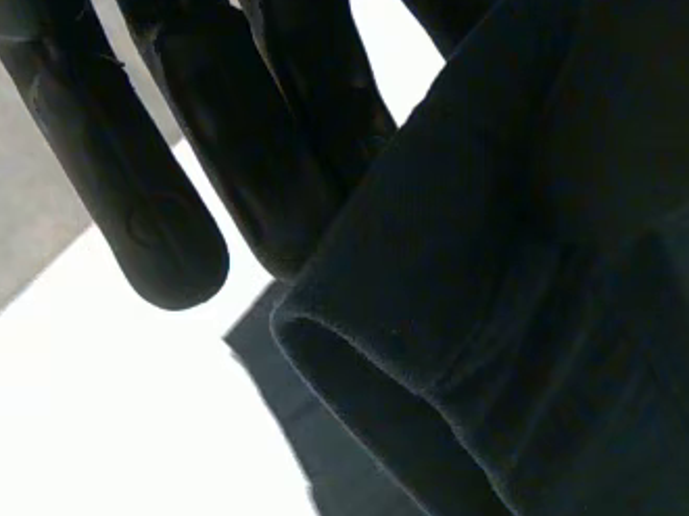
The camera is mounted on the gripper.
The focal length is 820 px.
From the lens, the surface at 337,500 is about 37.9cm away.
The scene depth at the surface at 264,408 is 45.6cm.
Measured from the camera, the surface at 107,299 is 67.2cm away.
The estimated depth of the surface at 65,195 from the camera is 81.1cm.
The camera is separated from the surface at 57,301 by 73.2cm.
From the viewpoint of this photo, the surface at 65,410 is 57.8cm away.
The 3D distance between the surface at 65,195 and the surface at 65,410 comes to 29.6cm.
